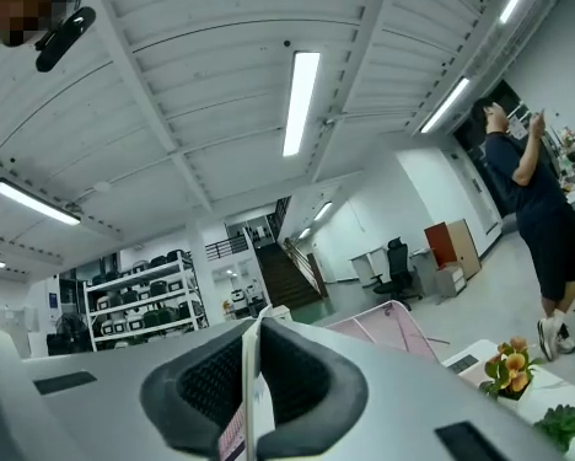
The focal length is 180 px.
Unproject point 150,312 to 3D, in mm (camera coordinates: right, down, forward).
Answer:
(-1982, 1242, 2166)

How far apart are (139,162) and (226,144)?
1.07m

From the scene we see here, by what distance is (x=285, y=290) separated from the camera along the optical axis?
5.51 m

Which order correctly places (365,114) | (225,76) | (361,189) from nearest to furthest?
(225,76), (365,114), (361,189)

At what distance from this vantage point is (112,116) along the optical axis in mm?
1044

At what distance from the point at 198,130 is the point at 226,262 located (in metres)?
5.82

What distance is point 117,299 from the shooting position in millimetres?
2188

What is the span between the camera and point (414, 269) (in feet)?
9.04

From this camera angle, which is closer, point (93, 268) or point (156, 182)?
point (156, 182)

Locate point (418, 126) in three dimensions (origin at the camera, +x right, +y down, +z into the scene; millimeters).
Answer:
(2427, -1858, 2810)

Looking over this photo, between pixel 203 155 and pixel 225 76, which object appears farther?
pixel 203 155

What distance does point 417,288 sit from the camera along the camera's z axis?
9.003 ft

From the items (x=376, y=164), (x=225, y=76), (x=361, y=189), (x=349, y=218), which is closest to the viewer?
(x=225, y=76)

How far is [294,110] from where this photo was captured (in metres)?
1.49

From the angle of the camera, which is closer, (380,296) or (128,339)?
(128,339)

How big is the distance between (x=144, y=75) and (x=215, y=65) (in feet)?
1.92

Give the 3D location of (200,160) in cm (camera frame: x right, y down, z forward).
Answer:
(-108.4, -89.8, 210.5)

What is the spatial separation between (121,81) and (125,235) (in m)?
2.91

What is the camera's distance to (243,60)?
1203 mm

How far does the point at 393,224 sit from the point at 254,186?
2.69 metres

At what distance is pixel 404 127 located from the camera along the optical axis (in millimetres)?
3058

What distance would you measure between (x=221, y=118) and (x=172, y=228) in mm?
2200

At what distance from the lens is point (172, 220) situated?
2.95 meters
